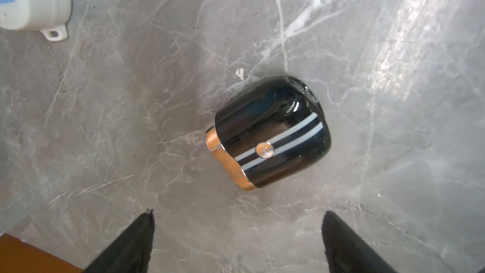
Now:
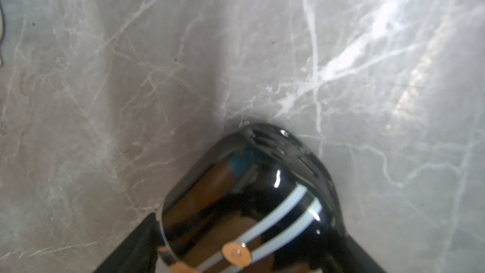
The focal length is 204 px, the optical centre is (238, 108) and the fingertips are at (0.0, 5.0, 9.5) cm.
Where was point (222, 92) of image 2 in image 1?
[224, 49]
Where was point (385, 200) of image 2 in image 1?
[330, 116]
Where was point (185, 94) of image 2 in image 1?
[200, 52]
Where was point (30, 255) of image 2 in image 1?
[77, 195]
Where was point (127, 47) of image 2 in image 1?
[161, 20]
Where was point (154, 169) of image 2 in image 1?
[178, 109]
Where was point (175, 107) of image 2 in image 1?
[193, 61]
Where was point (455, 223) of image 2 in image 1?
[372, 127]
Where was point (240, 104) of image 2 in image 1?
[236, 56]
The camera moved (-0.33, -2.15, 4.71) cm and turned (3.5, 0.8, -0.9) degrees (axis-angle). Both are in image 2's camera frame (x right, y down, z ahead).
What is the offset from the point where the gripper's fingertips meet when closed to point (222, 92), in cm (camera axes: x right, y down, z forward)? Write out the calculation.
Match in image 1: (224, 49)
Lens distortion: small, but non-square pixels can throw off triangulation
Depth ≈ 8.5 cm
Right of the camera = (x - centre x) × depth / focal length = (222 - 238) × 8.5 / 204 = -0.7 cm
Down from the camera = (y - centre y) × depth / focal length = (92 - 108) × 8.5 / 204 = -0.7 cm
Offset = (right, down, depth) - fingertips = (-0.7, -0.7, 8.5) - (0.0, 5.0, 9.5) = (-0.7, -5.7, -1.0) cm
Between the fingers? no
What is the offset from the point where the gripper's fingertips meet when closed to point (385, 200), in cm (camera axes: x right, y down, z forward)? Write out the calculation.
Match in image 1: (330, 116)
Lens distortion: small
Corrected for the turn = (330, 116) rotated by (-3.5, -0.8, 0.9) degrees = (327, 130)
Shift in y = 130 - 200 = -70 px
Pixels from centre = 130 - 108 = 22 px
Depth = (focal length × move down - pixels from centre × move ahead) / shift = (204 × (-2.15) - 22 × 4.71) / (-70) = (-438.6 - 103.62) / (-70) = -542.22 / (-70) = 7.7 cm
Right of the camera ≈ 5.6 cm
Down from the camera ≈ 3.3 cm
Offset = (right, down, depth) - fingertips = (5.6, 3.3, 7.7) - (0.0, 5.0, 9.5) = (5.6, -1.7, -1.8) cm
Between the fingers? no
